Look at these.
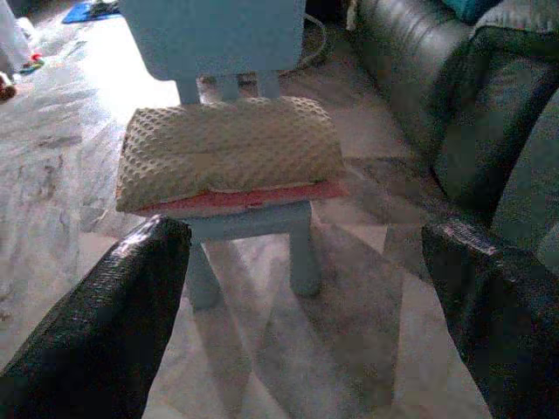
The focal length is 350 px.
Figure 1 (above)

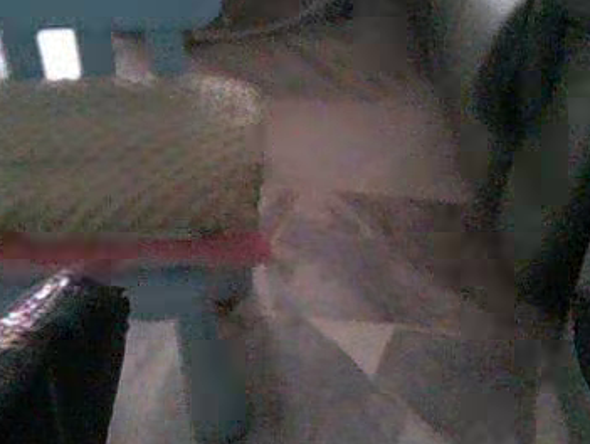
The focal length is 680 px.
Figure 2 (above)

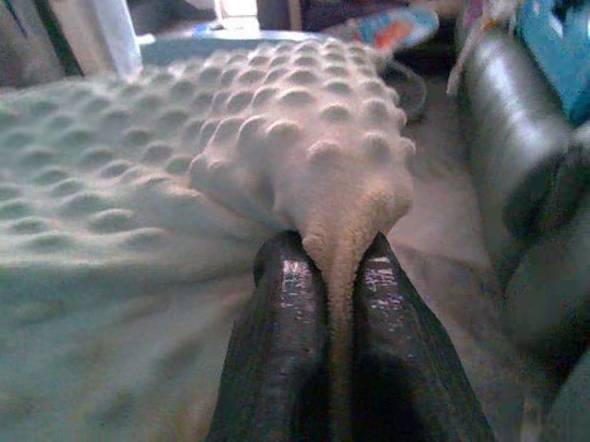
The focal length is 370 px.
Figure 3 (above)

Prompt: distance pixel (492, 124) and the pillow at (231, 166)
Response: Approx. 98.5 cm

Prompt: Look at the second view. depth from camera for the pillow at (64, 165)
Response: Approx. 72.2 cm

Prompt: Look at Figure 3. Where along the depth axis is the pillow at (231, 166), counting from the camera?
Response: Approx. 10.5 cm

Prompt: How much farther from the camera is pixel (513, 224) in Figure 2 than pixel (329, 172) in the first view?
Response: 39.8 cm

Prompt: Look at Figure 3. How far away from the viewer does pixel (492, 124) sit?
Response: Approx. 92.8 cm

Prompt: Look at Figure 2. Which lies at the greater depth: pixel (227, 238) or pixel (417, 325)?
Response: Pixel (417, 325)

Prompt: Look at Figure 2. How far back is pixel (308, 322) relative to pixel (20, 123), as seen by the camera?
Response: Approx. 31.2 cm

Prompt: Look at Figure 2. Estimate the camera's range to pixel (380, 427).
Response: Approx. 94.1 cm

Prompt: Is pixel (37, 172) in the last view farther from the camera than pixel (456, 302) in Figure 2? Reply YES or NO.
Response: NO

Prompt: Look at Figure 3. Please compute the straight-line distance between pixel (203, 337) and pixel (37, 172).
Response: Approx. 9.5 cm

